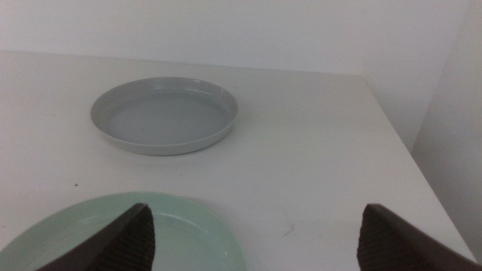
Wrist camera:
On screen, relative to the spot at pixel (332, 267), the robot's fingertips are higher.
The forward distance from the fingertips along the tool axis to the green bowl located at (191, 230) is 147 mm.
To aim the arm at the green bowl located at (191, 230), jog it 50 mm left and 108 mm down.
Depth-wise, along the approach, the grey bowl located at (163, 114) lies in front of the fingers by 345 mm.
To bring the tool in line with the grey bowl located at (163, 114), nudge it left.
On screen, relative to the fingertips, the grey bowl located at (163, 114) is higher.
